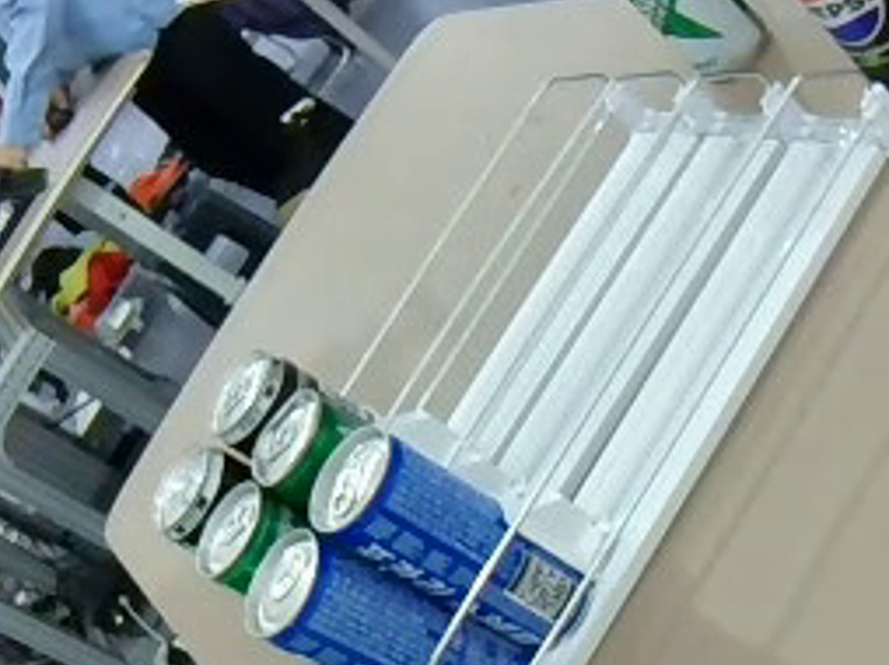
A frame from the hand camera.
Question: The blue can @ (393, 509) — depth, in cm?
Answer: 53.1

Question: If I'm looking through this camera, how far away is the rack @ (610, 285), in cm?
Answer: 72.6

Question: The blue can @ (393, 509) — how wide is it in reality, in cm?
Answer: 5.1

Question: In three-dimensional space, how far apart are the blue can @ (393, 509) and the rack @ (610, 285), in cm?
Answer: 25.4

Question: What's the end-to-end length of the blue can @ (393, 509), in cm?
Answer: 13.1

